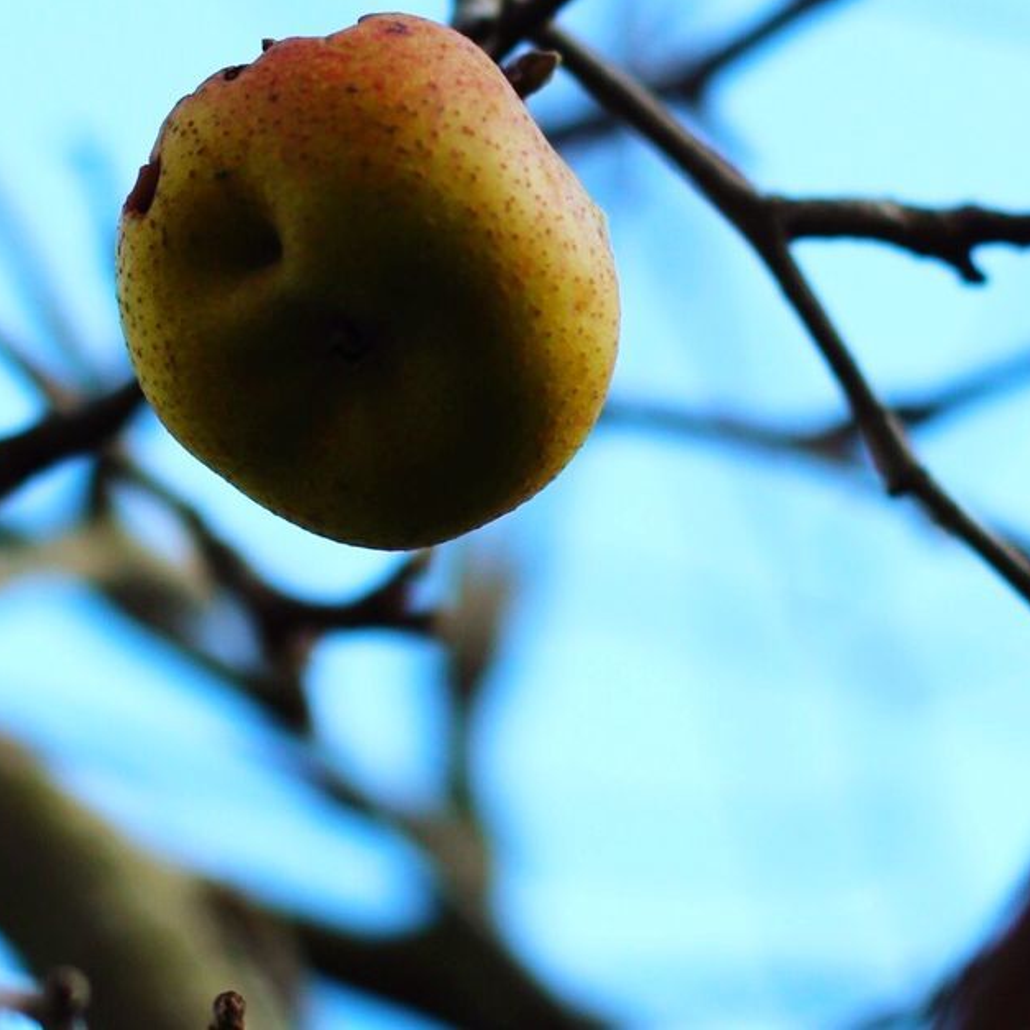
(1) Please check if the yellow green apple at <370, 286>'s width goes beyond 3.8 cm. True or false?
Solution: True
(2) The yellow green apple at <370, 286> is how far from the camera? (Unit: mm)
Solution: ~405 mm
